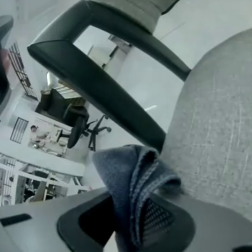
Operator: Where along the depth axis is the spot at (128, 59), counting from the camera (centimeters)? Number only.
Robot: 252.9
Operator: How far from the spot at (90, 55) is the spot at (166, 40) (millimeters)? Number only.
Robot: 2865
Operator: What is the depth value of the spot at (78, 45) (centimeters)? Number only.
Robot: 323.3
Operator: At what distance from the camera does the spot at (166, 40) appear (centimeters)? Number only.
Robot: 133.4
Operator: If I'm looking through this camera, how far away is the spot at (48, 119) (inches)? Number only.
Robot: 134.3
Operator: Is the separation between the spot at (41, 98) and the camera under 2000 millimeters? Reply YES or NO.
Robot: YES
